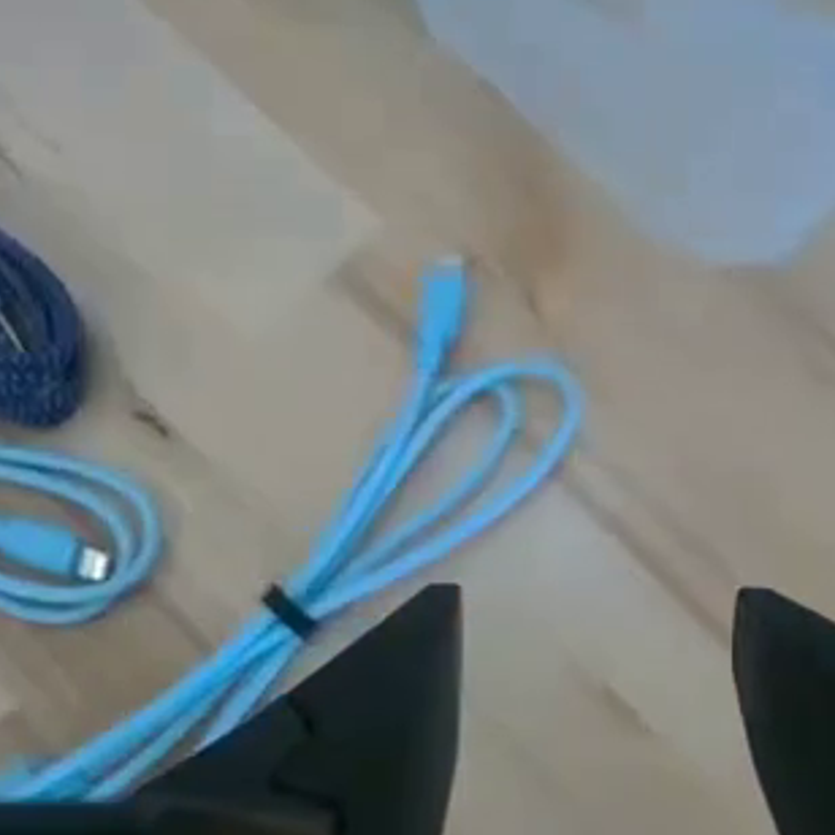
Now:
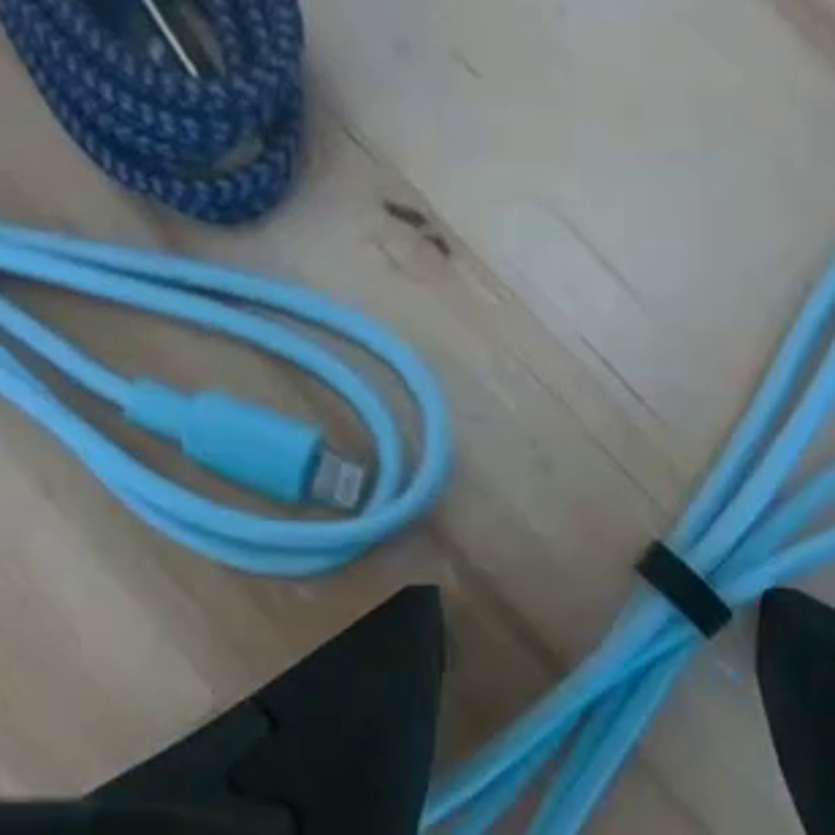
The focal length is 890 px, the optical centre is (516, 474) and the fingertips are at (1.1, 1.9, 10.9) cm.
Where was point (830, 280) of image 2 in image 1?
[377, 442]
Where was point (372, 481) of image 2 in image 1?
[113, 563]
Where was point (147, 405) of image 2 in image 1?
out of view
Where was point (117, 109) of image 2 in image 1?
out of view
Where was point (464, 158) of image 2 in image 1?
[179, 387]
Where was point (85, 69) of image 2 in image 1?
out of view
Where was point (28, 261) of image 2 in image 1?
out of view
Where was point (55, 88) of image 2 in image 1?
out of view
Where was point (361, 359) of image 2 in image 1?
[110, 496]
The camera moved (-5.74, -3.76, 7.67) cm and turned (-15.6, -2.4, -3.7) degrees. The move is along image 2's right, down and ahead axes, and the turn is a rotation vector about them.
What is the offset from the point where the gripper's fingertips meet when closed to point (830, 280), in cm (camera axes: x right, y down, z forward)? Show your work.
Same point in image 1: (377, 442)
Lens distortion: small
Corrected for the turn = (377, 442) rotated by (15.6, 2.4, 3.7) degrees = (420, 183)
Shift in x = 420 - 830 = -410 px
Pixels from centre = 420 - 516 = -96 px
Depth = (focal length * move right - pixels from centre * move ahead) / shift = (890 * (-5.74) - (-96) * 7.67) / (-410) = (-5108.6 - (-736.32)) / (-410) = -4372.28 / (-410) = 10.7 cm
Right of the camera = (x - centre x) * depth / focal length = (830 - 516) * 10.7 / 890 = 3.8 cm
Down from the camera = (y - centre y) * depth / focal length = (280 - 474) * 10.7 / 890 = -2.3 cm
Offset = (right, down, depth) - fingertips = (3.8, -2.3, 10.7) - (1.1, 1.9, 10.9) = (2.7, -4.2, -0.2) cm
Would the fingertips close on that exact spot? no
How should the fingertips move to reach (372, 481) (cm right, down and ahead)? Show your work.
Same point in image 1: (113, 563)
Lens distortion: small
Corrected for the turn = (113, 563) rotated by (15.6, 2.4, 3.7) degrees = (155, 294)
Shift in x = 155 - 372 = -217 px
Pixels from centre = 155 - 516 = -361 px
Depth = (focal length * move right - pixels from centre * move ahead) / shift = (890 * (-5.74) - (-361) * 7.67) / (-217) = (-5108.6 - (-2768.87)) / (-217) = -2339.73 / (-217) = 10.8 cm
Right of the camera = (x - centre x) * depth / focal length = (372 - 516) * 10.8 / 890 = -1.7 cm
Down from the camera = (y - centre y) * depth / focal length = (481 - 474) * 10.8 / 890 = 0.1 cm
Offset = (right, down, depth) - fingertips = (-1.7, 0.1, 10.8) - (1.1, 1.9, 10.9) = (-2.8, -1.8, -0.1) cm
Would the fingertips close on that exact spot? maybe
